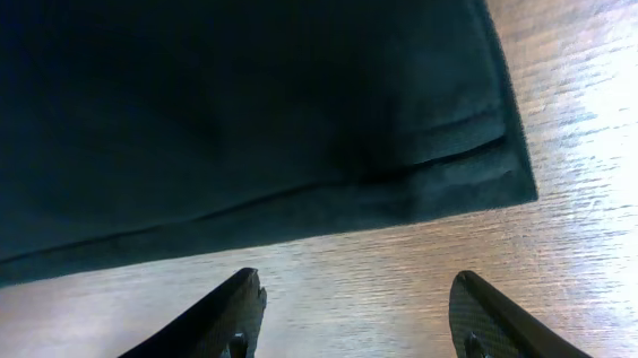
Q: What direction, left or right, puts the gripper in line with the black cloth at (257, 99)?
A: left
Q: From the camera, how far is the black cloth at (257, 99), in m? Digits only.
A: 0.115
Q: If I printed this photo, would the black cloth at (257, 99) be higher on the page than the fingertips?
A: yes
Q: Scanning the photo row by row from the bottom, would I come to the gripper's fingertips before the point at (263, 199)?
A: yes
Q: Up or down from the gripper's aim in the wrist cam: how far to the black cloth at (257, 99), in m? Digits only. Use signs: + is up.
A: 0.038
